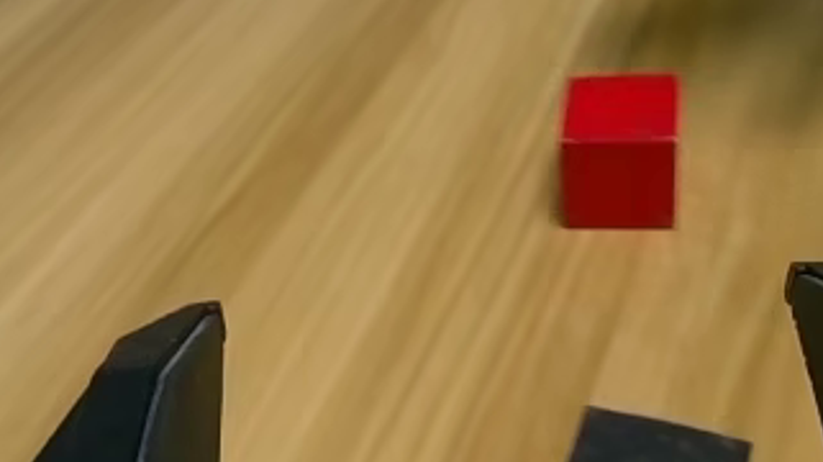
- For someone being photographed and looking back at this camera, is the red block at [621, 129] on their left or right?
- Left.
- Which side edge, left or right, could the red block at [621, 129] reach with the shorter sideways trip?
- Right.
